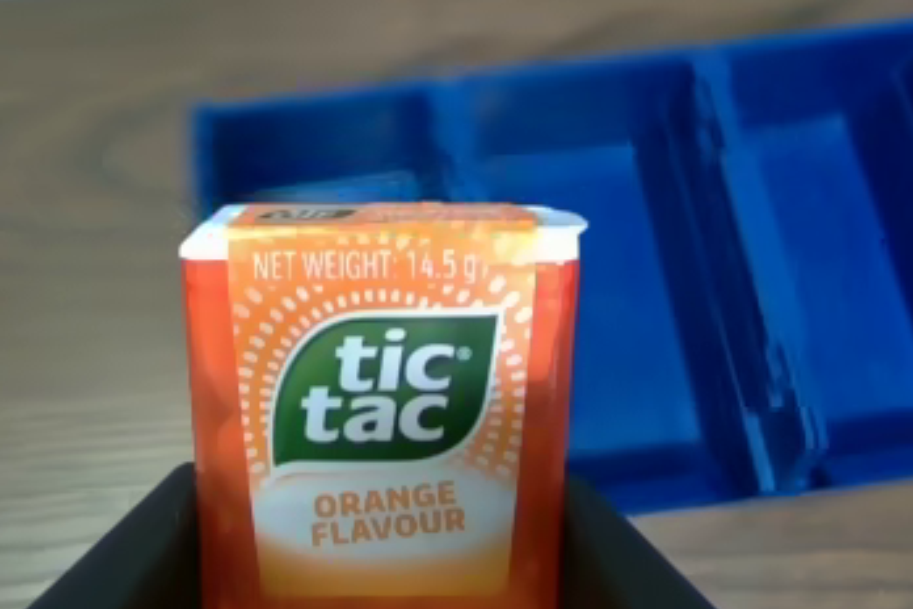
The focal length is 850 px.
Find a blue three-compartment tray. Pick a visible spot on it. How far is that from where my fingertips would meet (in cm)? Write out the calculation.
Where the fingertips would meet: pixel (364, 524), depth ≈ 9.6 cm
Blue three-compartment tray: pixel (880, 458), depth ≈ 32.7 cm
Ahead = object depth − fingertip depth = 32.7 − 9.6 = 23.1 cm
Right of the fingertips ≈ 20.0 cm
Down from the fingertips ≈ 6.0 cm
Total distance = √(ahead² + right² + down²) = √(23.1² + 20.0² + 6.0²) = 31.1 cm
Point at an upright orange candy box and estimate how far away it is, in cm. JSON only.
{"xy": [381, 423], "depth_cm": 7.7}
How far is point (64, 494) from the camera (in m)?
0.344
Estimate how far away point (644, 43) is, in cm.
40.9
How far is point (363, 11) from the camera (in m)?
0.413
